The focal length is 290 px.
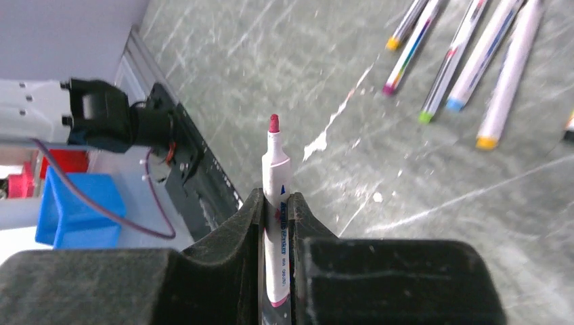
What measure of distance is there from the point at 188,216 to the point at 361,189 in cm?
28.9

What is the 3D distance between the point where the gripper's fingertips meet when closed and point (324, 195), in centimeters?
14.9

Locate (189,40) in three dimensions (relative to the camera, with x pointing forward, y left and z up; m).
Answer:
(0.473, 0.167, 0.195)

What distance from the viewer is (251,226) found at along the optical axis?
0.098m

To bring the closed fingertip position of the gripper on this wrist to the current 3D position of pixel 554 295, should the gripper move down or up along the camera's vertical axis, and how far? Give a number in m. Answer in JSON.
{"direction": "down", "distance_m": 0.064}

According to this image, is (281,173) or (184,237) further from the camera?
(184,237)

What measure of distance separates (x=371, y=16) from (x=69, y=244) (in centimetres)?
63.8

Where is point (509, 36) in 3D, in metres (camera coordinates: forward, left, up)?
(0.199, -0.148, 0.085)

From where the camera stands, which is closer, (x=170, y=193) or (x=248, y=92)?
(x=248, y=92)

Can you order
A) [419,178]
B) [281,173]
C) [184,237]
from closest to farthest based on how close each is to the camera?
[281,173], [419,178], [184,237]

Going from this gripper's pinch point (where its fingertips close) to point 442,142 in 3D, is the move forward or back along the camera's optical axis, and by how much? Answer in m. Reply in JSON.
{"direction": "forward", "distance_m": 0.075}

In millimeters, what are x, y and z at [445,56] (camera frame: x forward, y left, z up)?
(217, -114, 78)

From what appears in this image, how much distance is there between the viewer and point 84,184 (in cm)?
61.0

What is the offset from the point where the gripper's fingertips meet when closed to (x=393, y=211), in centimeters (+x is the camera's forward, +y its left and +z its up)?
(9.8, -9.1, -2.4)

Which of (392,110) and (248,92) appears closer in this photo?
(392,110)

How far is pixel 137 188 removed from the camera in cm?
57.4

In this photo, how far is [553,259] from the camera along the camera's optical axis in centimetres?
18.1

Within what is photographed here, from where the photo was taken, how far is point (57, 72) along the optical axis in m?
0.601

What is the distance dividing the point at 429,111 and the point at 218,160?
280mm

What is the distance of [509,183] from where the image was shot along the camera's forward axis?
196 millimetres

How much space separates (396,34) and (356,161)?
0.113 meters

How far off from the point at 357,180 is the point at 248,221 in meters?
0.185

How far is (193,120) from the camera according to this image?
45.7 cm

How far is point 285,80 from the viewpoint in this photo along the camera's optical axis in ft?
1.089

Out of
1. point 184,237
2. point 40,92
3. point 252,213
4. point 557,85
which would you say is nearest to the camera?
point 252,213

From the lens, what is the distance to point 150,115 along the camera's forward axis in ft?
1.443

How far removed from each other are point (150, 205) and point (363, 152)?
428 millimetres
